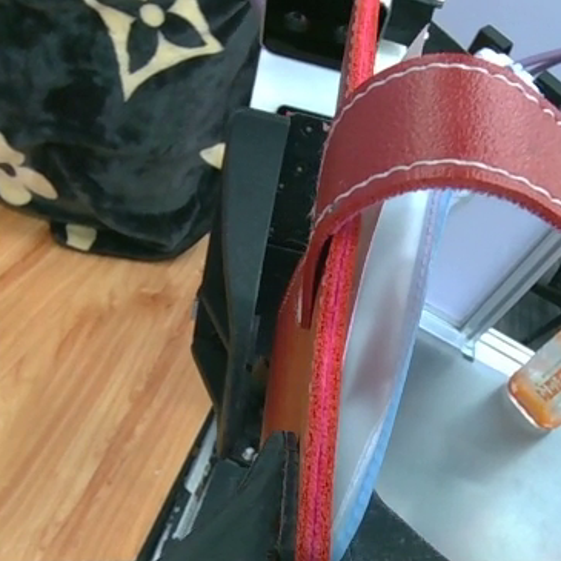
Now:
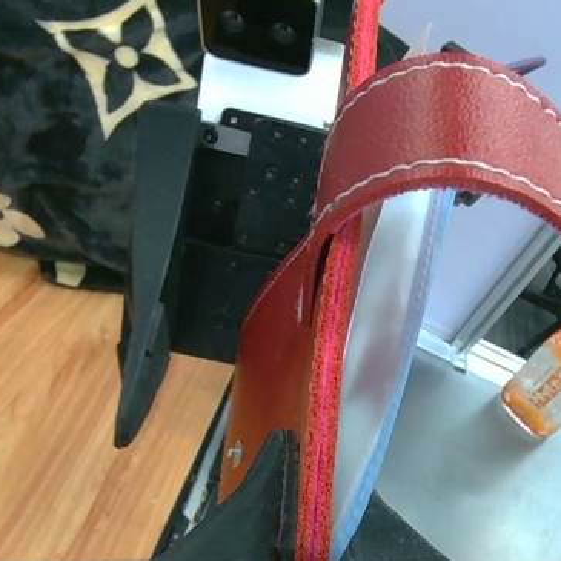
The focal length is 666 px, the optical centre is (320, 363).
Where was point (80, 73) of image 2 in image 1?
[104, 29]
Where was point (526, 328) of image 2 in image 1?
[530, 319]
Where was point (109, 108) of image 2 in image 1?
[131, 68]
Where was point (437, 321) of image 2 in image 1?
[448, 308]
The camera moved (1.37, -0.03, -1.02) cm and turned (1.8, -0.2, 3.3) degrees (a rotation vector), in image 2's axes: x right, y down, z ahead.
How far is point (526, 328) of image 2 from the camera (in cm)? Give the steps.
In image 1: (530, 319)
Lens distortion: small
Without the rotation = (530, 319) rotated by (-1.8, 0.2, -3.3) degrees = (530, 328)
Disparity in x = 530 - 526 = 4 px, too small to triangulate
Depth ≈ 277.0 cm
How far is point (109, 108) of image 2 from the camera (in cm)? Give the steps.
In image 1: (131, 68)
Lens distortion: small
Without the rotation = (131, 68) rotated by (-1.8, 0.2, -3.3) degrees = (120, 104)
Disparity in x = 120 - 109 = 11 px
Pixels from centre = 120 - 320 = -200 px
Depth = (focal length * move right - pixels from centre * move ahead) / disparity = (666 * 1.37 - (-200) * (-1.02)) / 11 = (912.42 - 204) / 11 = 708.42 / 11 = 64.4 cm
